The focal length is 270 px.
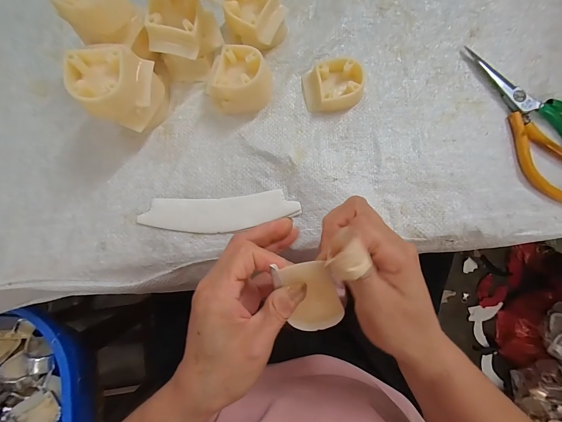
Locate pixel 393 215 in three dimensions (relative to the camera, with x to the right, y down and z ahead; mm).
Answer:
(113, 4, 272)

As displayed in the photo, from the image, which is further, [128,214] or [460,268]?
[460,268]

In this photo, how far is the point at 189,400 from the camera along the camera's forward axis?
16.6 centimetres

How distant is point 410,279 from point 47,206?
33.5 cm

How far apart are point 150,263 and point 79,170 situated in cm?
12.4

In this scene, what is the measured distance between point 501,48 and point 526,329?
3.054 ft

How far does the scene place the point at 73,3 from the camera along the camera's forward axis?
22.5 cm

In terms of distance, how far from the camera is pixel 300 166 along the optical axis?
0.899 feet

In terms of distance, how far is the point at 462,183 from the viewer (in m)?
0.276

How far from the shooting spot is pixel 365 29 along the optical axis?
0.307 metres

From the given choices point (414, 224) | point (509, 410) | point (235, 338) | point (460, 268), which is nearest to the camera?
point (235, 338)

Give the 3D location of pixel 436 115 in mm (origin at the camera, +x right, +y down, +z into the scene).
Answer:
(165, -102, 289)

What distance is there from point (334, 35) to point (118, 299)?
101.5 centimetres

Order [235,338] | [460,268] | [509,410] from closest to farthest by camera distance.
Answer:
[235,338]
[509,410]
[460,268]

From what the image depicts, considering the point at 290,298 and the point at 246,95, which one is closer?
the point at 290,298

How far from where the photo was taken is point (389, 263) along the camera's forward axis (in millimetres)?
166

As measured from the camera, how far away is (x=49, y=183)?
27.9 cm

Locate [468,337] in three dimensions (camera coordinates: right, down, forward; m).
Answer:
(0.641, 0.433, 0.928)

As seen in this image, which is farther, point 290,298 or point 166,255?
point 166,255

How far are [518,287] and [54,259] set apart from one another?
1.247m

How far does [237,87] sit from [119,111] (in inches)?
4.14

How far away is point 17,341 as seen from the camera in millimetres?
404

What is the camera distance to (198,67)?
0.294 metres
